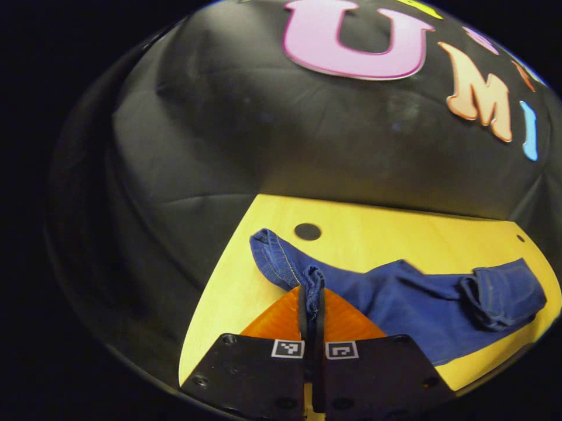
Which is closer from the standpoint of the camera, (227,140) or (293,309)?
(293,309)

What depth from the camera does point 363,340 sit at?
0.196 ft

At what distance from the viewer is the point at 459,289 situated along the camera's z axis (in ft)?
0.539

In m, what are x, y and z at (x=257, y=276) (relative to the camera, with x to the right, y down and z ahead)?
(-0.039, 0.114, 0.270)

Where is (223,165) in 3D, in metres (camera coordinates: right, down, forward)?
(-0.140, -0.122, 0.425)

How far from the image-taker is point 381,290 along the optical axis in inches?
7.20

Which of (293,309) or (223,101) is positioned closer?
(293,309)

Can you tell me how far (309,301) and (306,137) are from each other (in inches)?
13.25

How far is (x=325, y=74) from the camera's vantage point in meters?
0.251

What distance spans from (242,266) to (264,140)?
28.2 cm

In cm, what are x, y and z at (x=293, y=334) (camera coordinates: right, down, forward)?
(0.3, 7.2, 7.7)

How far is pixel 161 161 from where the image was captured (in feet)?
1.318

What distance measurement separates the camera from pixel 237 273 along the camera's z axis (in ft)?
0.909

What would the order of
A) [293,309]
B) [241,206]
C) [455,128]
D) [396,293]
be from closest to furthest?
[293,309]
[396,293]
[455,128]
[241,206]

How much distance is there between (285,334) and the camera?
0.077 m

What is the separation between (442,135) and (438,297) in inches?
14.46

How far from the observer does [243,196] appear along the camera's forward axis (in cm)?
47.8

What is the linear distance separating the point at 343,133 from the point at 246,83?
231 millimetres

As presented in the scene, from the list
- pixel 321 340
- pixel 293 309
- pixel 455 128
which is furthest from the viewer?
pixel 455 128

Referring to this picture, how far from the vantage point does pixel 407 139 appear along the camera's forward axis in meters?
0.294

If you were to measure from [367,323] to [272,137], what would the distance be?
1.248 feet

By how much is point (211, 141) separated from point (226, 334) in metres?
0.422

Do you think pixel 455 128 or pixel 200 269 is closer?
pixel 455 128
